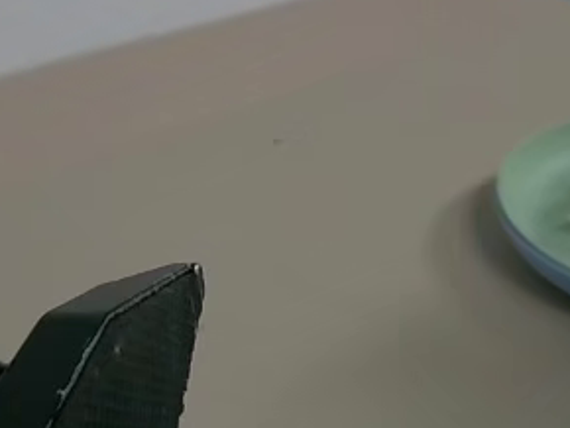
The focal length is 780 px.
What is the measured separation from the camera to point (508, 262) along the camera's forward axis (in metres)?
0.373

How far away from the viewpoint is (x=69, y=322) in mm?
78

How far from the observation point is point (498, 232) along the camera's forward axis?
39.7 centimetres

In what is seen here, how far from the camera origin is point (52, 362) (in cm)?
7.2

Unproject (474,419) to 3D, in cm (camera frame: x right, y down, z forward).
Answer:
(7.2, 7.8, 28.7)

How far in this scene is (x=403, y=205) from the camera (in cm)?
43.4

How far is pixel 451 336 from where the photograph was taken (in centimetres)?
33.1

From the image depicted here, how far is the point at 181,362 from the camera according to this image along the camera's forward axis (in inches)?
3.87

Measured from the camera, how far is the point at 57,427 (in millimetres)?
66

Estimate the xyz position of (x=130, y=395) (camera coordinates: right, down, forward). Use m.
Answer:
(-0.015, 0.018, 0.080)

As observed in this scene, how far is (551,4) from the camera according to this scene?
80.9 cm

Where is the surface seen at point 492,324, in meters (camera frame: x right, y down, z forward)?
(0.092, 0.049, 0.335)
